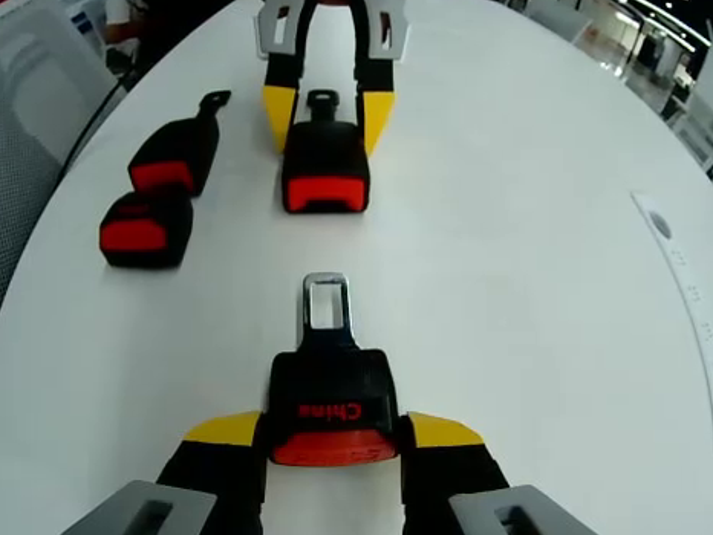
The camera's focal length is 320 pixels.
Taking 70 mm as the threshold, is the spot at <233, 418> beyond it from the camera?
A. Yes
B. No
A. Yes
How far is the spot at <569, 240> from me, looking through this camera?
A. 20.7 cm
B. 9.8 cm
A. 20.7 cm
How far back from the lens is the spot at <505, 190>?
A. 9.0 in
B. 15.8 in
A. 9.0 in
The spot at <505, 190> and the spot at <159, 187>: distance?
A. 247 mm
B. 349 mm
A. 247 mm
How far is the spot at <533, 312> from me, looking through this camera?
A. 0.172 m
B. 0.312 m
A. 0.172 m
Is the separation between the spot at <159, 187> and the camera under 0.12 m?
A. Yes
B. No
B. No
